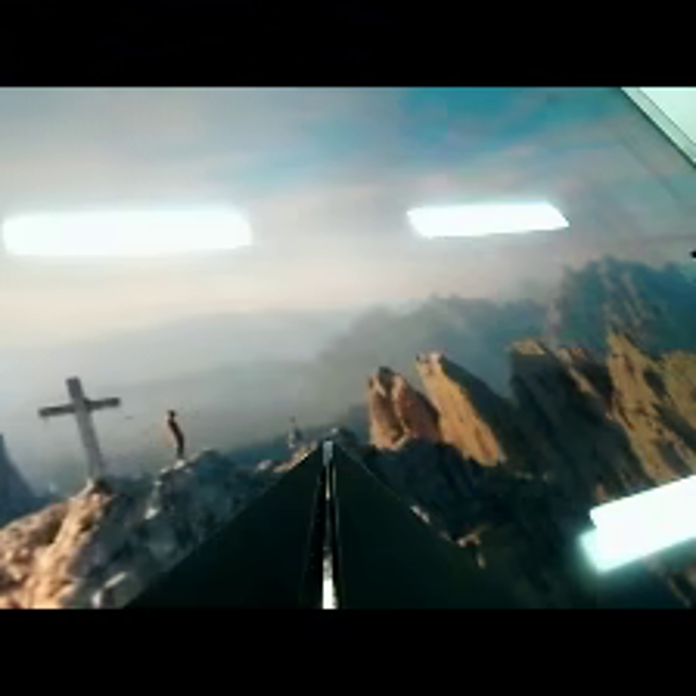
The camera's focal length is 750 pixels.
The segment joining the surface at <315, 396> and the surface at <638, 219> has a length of 55.1 centimeters.
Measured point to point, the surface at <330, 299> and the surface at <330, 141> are 23.8 centimeters apart.
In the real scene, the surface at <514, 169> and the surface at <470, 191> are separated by 9.5 centimeters, point to point.
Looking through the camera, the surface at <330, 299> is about 65.4 centimeters away.
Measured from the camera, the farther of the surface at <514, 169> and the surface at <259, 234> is the surface at <514, 169>.
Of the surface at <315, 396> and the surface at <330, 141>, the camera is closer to the surface at <315, 396>.
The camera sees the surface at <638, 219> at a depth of 91.3 centimeters.
